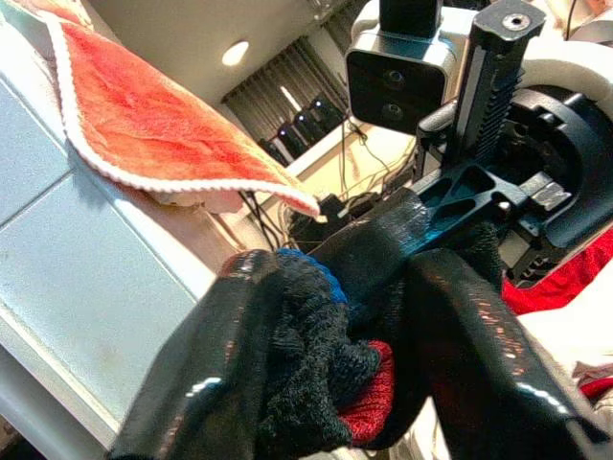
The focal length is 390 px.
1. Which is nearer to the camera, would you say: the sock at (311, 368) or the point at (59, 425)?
The sock at (311, 368), it seems.
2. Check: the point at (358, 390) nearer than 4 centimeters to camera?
no
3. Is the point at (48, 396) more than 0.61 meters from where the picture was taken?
no
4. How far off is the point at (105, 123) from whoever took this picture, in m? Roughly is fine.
It's 0.34 meters away.
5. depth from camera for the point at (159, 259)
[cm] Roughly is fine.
The depth is 32 centimeters.
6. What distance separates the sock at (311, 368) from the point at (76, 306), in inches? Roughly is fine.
Roughly 12 inches in a straight line.
